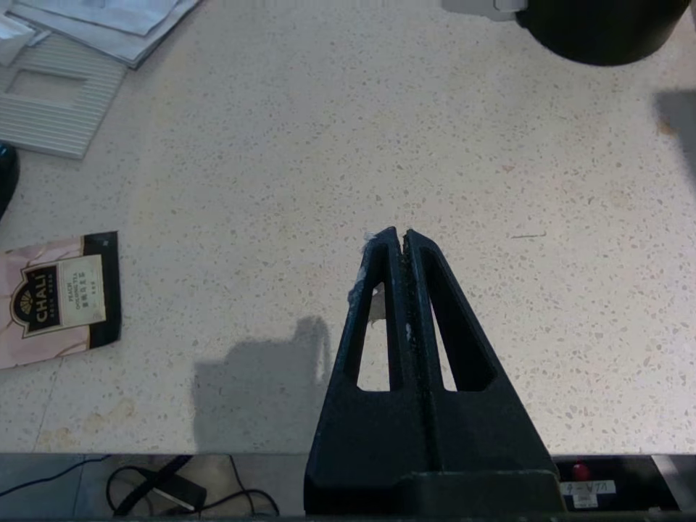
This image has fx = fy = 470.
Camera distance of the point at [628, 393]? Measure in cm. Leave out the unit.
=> 30.5
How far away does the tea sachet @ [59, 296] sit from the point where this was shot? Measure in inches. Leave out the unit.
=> 13.9
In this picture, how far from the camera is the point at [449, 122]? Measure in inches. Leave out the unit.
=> 15.3
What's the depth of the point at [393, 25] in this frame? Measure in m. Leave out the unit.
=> 0.431
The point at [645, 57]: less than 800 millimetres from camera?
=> Yes
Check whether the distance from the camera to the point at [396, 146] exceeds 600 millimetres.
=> No
